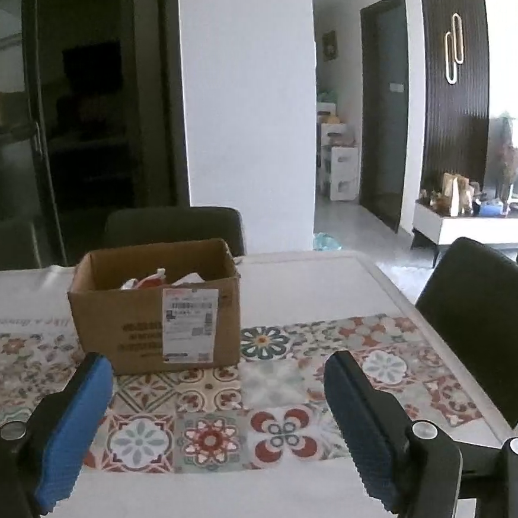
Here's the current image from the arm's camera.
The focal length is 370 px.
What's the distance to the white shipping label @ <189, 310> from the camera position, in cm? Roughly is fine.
The depth is 49 cm.

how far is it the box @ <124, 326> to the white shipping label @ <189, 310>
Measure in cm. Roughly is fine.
About 9 cm apart.

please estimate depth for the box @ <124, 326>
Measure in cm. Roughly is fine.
I'd estimate 49 cm.

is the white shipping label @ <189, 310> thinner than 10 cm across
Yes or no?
yes

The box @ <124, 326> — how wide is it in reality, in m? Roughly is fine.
I'd estimate 0.23 m.

